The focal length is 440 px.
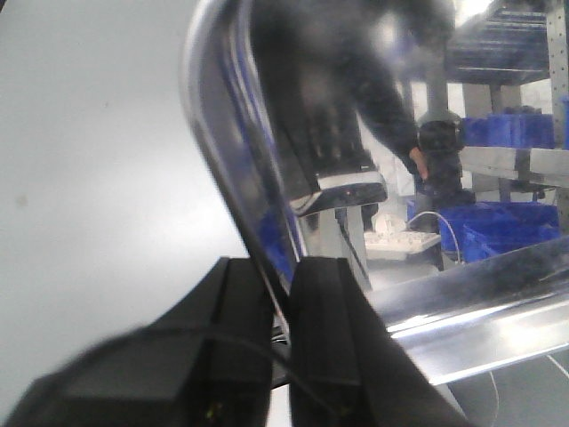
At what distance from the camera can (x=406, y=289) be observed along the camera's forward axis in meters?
0.217

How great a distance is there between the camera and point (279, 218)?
16.4 centimetres

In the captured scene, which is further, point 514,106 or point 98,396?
point 514,106

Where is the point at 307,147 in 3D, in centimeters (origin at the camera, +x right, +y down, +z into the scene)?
(1.3, -1.8, 16.7)

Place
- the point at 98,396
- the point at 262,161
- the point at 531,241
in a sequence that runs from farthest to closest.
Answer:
the point at 531,241, the point at 262,161, the point at 98,396

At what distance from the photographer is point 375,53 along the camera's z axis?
0.532ft

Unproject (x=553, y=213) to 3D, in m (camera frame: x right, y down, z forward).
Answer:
(0.137, 0.009, 0.217)

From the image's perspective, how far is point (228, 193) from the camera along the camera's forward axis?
11.5 cm

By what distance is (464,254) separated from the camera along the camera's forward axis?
20.3cm

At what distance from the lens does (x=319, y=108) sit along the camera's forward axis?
16.5 centimetres

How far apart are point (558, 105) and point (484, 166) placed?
0.037 m

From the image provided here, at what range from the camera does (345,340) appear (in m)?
0.081

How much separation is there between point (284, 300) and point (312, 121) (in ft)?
0.267

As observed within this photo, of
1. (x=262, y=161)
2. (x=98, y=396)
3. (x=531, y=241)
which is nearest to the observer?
(x=98, y=396)

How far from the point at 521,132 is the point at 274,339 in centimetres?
13.1

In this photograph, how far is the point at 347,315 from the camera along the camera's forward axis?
9.0 cm

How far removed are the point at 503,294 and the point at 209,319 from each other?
0.571ft

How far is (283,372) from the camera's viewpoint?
0.076 metres

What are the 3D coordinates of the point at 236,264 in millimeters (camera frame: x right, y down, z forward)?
(-9, 18, 109)

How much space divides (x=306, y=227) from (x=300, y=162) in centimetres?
3.4

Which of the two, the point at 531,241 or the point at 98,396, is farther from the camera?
the point at 531,241

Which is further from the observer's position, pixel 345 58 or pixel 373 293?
pixel 373 293

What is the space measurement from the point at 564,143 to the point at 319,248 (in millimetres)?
115
